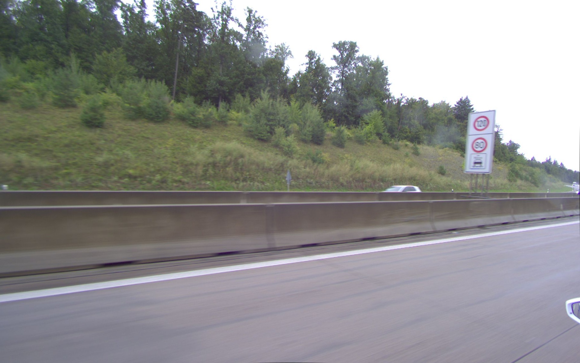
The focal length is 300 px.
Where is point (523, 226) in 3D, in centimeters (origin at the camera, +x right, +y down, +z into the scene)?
(881, 157, 1133)

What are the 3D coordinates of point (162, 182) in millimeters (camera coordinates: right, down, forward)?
(-11877, -111, 27243)

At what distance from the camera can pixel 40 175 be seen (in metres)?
23.1

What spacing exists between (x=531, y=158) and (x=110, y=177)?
94.9ft

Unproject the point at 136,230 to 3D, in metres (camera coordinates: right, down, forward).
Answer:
(-2.90, 0.83, 5.53)

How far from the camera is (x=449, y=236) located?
353 inches

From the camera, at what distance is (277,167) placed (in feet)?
117

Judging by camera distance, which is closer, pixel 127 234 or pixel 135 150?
pixel 127 234

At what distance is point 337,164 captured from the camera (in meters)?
39.9

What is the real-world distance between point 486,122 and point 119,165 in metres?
27.9

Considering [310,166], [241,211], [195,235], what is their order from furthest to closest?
[310,166]
[241,211]
[195,235]

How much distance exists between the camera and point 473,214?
11.4 meters

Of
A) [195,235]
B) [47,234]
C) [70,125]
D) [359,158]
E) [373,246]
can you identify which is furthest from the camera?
[359,158]

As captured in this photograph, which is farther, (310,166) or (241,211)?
(310,166)

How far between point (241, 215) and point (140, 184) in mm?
23116

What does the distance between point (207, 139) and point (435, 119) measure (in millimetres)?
27190

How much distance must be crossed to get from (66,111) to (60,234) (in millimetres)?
34454

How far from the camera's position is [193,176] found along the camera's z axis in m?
29.2

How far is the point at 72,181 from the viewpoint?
77.9ft

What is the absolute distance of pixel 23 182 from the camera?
22.1m

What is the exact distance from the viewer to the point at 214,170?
30.9 metres

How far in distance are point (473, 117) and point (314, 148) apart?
84.6 feet

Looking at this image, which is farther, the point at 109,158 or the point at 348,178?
the point at 348,178
